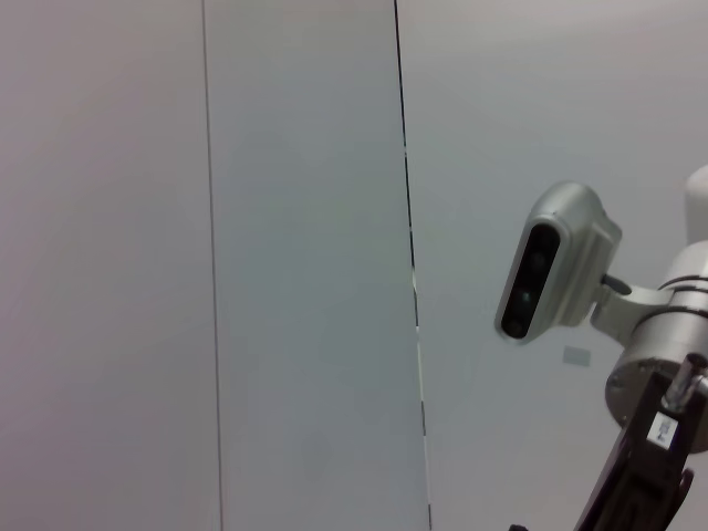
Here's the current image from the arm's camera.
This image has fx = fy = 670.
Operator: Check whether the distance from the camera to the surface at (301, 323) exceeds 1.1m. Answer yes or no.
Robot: No
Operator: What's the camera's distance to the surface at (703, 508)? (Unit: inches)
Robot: Roughly 29.2in
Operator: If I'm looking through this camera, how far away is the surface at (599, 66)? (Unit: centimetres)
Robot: Roughly 80.0cm
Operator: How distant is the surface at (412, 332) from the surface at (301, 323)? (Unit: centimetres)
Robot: Roughly 26.7cm
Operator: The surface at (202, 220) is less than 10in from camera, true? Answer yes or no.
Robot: No
